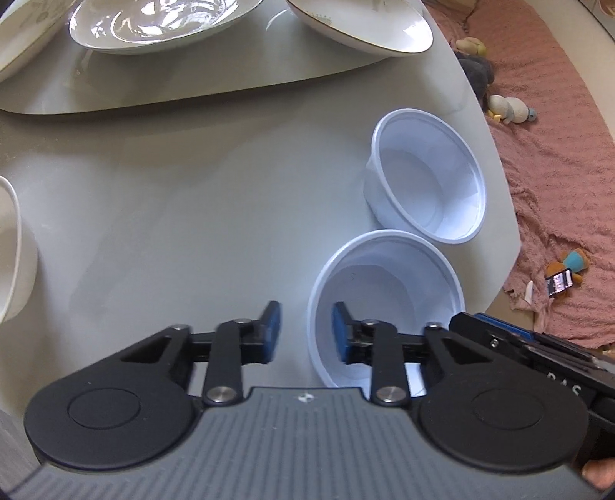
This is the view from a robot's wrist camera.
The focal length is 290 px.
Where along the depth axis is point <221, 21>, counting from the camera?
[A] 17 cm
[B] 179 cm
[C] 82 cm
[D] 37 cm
A

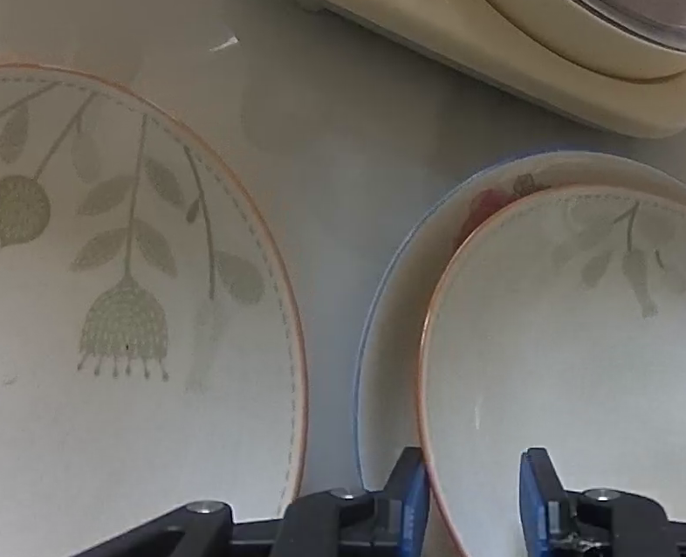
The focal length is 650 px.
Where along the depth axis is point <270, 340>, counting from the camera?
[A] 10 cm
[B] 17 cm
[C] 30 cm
B

